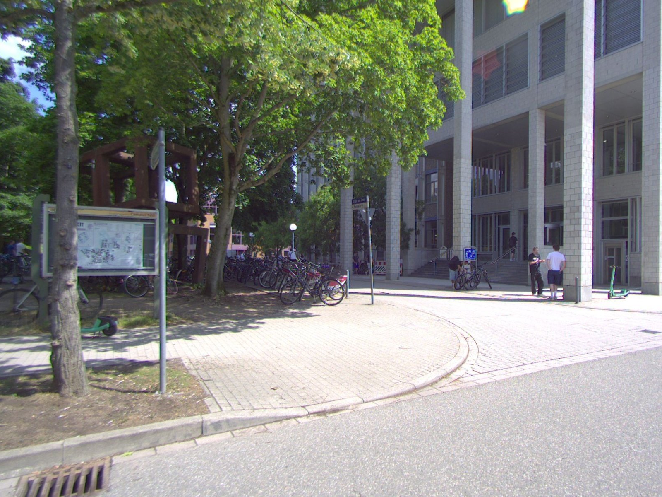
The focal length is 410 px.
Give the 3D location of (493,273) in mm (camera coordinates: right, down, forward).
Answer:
(9605, 1422, 23385)

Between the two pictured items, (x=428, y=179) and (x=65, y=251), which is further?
(x=428, y=179)

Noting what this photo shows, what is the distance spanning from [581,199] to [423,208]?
2468 centimetres

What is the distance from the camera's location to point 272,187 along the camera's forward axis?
1960 centimetres

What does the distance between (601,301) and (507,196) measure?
1731 centimetres

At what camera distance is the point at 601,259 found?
2298cm

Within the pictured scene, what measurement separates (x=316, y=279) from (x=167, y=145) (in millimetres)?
6838

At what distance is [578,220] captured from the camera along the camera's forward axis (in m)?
13.1

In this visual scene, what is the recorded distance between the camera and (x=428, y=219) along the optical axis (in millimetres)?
38109

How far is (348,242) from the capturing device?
2784 centimetres

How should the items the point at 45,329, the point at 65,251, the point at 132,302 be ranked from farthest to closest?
the point at 132,302 → the point at 45,329 → the point at 65,251

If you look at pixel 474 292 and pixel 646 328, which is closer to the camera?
pixel 646 328

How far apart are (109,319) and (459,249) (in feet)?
47.0

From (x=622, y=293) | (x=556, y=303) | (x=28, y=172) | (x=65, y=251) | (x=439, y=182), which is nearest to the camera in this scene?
(x=65, y=251)

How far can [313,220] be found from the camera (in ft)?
119

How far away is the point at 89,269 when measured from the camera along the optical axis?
310 inches

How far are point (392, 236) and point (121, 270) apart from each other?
16698 mm

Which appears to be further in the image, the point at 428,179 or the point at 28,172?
the point at 428,179

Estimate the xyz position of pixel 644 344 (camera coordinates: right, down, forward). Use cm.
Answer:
(567, 167, 700)

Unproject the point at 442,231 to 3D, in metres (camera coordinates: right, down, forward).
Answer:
(9.89, -1.46, 35.29)

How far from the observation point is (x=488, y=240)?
30.9 meters

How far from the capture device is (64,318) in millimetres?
4167

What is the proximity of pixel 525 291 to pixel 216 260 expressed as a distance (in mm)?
11481
